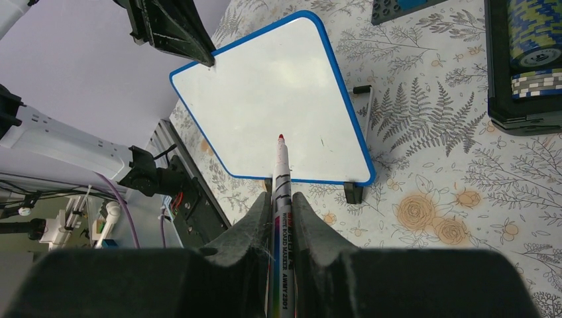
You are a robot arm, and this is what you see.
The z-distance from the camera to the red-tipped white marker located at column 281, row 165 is 0.158 m.
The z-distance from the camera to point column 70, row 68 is 0.715 m.
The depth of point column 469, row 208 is 0.296 m.
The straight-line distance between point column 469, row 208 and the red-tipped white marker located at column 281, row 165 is 0.243 m.
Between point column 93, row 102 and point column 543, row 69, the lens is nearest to point column 543, row 69.
